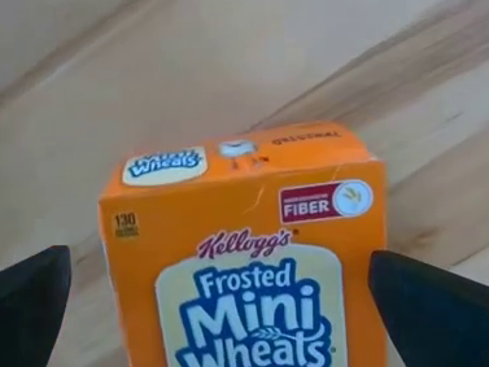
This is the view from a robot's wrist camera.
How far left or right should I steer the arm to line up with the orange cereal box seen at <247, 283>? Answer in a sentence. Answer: The left/right displacement of the orange cereal box seen at <247, 283> relative to the tool tip is 0.6 cm to the right.
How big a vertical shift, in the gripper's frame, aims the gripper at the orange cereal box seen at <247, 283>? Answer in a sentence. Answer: In end-effector coordinates, the vertical delta from the gripper's pointing axis to the orange cereal box seen at <247, 283> is 0.5 cm down.
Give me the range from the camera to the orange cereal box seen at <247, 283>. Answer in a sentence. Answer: The camera depth at the orange cereal box seen at <247, 283> is 11.0 cm.
